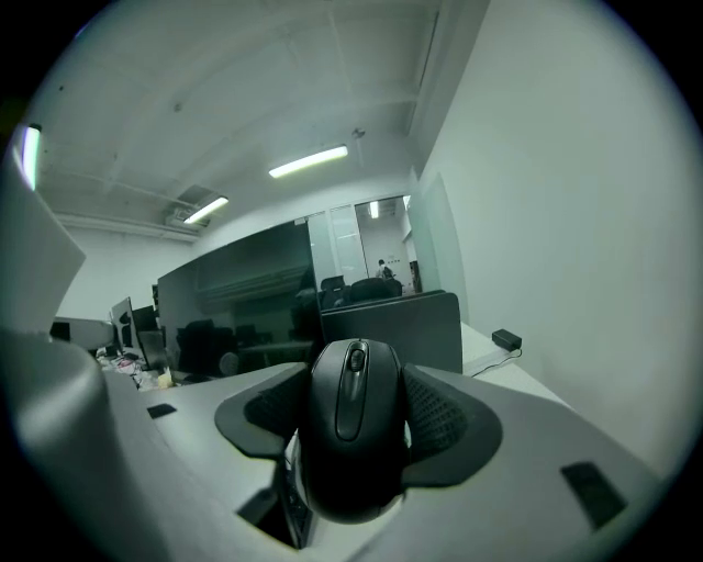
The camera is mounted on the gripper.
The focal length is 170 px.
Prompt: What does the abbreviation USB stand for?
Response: Universal Serial Bus

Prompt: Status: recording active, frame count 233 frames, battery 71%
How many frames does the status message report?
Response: 233 frames

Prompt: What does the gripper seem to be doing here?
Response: It seems to be picking up or holding a computer mouse.

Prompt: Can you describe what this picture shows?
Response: A wide fisheye view of an office with desks, monitors, chairs and strip lights, with a black computer mouse between two dark gripper fingers in the foreground.

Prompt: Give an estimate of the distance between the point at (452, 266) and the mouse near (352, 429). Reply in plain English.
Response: The distance of the point at (452, 266) from the mouse near (352, 429) is about 2.38 m.

